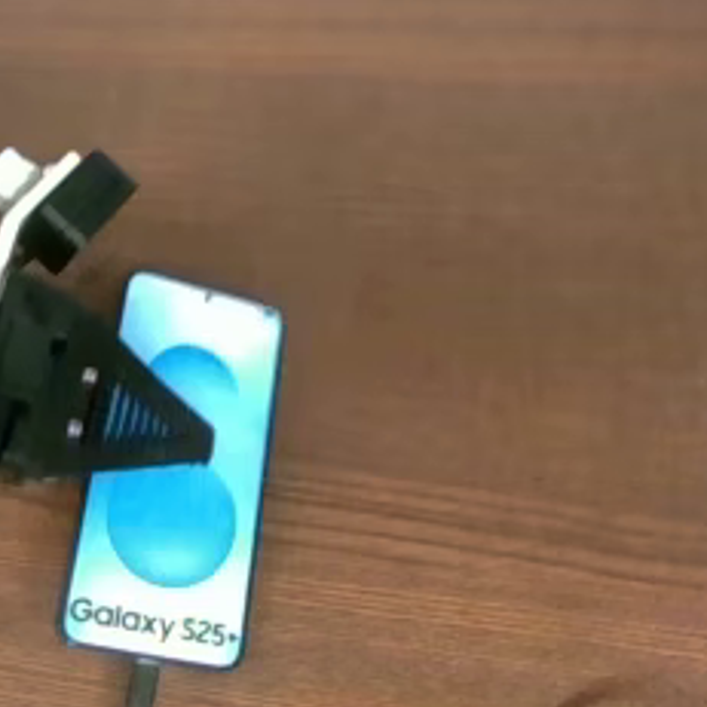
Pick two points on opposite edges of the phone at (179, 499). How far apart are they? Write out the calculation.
True size ≈ 16.2 cm
Edges: (148, 655), (221, 295)
Size in pixels = sqrt((221 - 148)^2 + (655 - 295)^2) = 367 px
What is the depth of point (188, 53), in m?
0.58
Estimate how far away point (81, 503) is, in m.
0.43
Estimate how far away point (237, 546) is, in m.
0.41
